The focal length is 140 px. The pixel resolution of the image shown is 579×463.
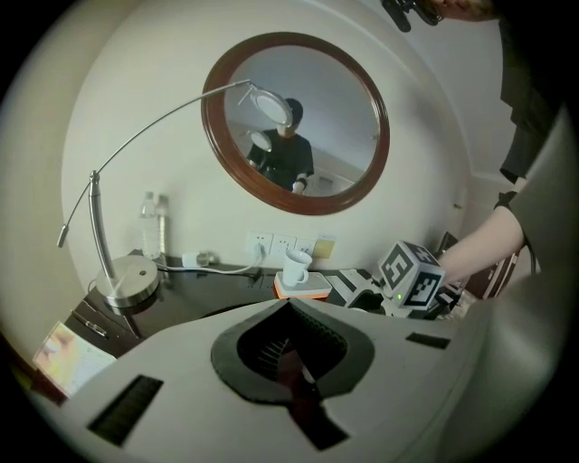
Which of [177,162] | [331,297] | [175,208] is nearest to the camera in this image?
[177,162]

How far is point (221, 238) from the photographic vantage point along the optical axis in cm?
46.0

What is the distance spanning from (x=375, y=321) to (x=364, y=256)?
76.6cm

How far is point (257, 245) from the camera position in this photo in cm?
49.3

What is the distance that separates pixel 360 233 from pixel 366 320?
0.67 m

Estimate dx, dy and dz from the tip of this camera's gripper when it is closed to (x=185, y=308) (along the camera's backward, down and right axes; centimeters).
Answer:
(-14.9, 13.7, -24.8)

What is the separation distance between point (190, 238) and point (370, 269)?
0.97 metres

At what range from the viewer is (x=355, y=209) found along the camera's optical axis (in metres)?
0.59

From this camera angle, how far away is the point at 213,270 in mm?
414

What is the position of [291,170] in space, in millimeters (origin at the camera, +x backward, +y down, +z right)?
(-445, -202, 20)

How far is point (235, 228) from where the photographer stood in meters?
0.46

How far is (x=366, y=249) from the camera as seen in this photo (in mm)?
701

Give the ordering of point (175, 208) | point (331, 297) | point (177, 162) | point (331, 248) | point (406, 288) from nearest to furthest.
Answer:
point (406, 288) < point (177, 162) < point (175, 208) < point (331, 297) < point (331, 248)

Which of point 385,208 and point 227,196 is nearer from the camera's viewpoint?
point 227,196

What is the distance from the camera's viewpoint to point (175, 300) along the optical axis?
265 mm

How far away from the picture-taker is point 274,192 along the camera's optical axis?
439mm

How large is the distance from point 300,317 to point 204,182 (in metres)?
0.46

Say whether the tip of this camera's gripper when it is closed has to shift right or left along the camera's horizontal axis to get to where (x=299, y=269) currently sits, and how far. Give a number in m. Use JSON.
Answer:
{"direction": "right", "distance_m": 0.031}

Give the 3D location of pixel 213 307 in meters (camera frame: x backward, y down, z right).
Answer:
(-0.293, 0.196, -0.182)

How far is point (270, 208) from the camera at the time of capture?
18.83 inches

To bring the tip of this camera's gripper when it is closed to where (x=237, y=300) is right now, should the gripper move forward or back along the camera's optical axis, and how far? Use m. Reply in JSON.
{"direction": "forward", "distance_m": 0.232}

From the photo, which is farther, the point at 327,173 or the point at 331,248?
the point at 331,248

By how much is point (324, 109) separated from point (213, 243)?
64.4cm

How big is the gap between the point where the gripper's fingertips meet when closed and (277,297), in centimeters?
32.7

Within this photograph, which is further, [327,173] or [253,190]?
[327,173]

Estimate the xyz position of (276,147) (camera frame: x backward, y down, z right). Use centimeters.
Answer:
(-41.0, -26.9, -3.1)

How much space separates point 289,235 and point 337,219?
22.8 cm
